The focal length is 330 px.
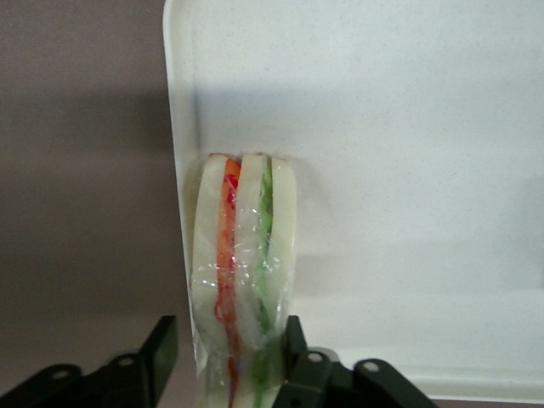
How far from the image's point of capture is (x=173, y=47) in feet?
0.534

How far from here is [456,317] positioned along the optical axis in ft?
0.723

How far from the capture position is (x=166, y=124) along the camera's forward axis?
0.181m

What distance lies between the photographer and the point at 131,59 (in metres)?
0.169

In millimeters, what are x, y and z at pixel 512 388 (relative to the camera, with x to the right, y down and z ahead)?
(176, 133, 242)

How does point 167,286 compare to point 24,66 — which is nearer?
point 24,66

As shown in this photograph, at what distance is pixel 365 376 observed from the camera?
102 mm

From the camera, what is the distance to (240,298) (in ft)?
0.438

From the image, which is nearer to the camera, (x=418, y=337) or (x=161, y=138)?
(x=161, y=138)

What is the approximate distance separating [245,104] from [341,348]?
17.8 centimetres

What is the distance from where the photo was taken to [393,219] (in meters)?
0.195

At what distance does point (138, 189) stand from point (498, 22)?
20.6 cm

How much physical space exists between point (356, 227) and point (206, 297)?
0.337 feet

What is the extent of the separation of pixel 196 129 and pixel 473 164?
0.153 metres

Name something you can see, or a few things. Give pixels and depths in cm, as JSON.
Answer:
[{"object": "flat cream-beige rectangular plastic tray", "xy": [382, 128], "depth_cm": 17.5}]

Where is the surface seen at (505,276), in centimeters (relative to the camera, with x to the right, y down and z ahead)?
(14.6, 4.3, 20.7)

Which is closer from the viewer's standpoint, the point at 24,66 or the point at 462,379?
the point at 24,66

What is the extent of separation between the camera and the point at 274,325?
0.444ft
